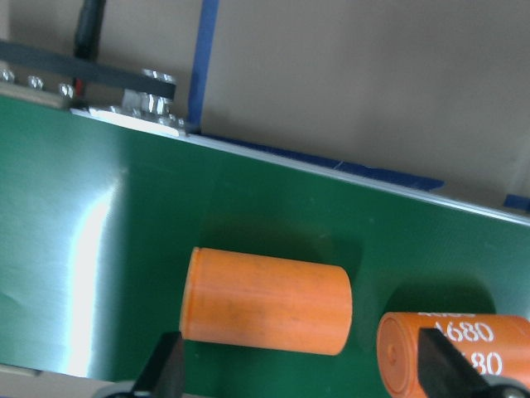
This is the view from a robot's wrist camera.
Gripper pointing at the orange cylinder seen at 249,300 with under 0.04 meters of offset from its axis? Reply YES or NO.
YES.

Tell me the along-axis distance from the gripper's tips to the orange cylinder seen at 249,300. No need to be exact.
Approx. 4 centimeters.

